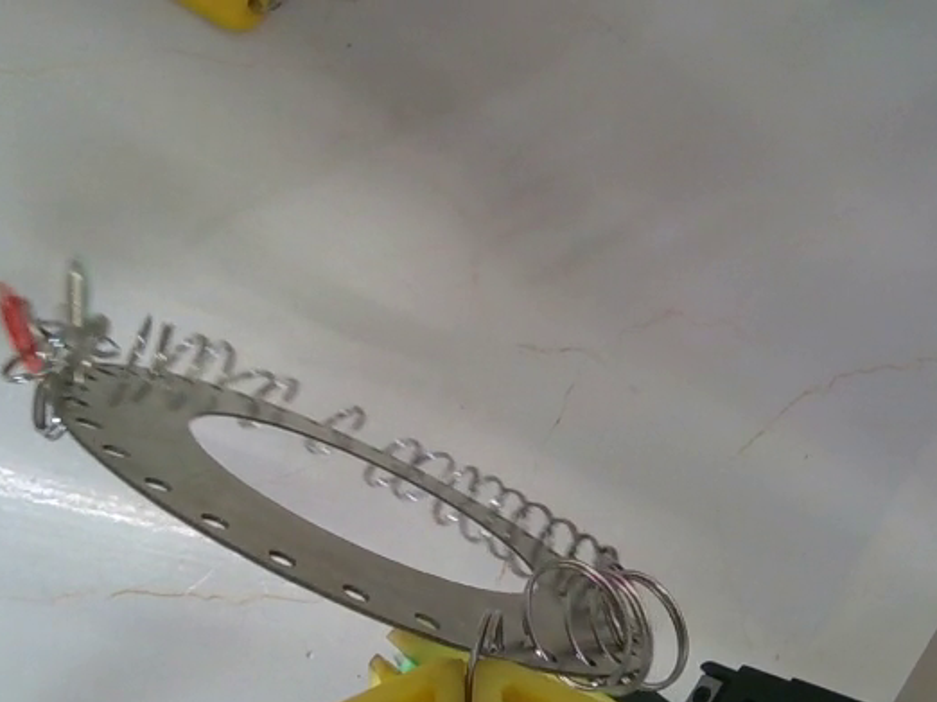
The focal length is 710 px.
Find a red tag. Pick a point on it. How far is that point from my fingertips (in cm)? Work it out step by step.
Where the fingertips would meet: at (467, 692), depth ≈ 9.4 cm
Red tag: at (13, 306), depth ≈ 22.2 cm
Ahead = object depth - fingertip depth = 22.2 - 9.4 = 12.8 cm
Right of the fingertips ≈ -14.2 cm
Down from the fingertips ≈ -7.4 cm
Total distance = √(ahead² + right² + down²) = √(12.8² + (-14.2)² + (-7.4)²) = 20.5 cm
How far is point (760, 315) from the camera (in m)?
0.369
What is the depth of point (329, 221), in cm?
25.8
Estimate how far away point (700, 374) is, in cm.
36.4
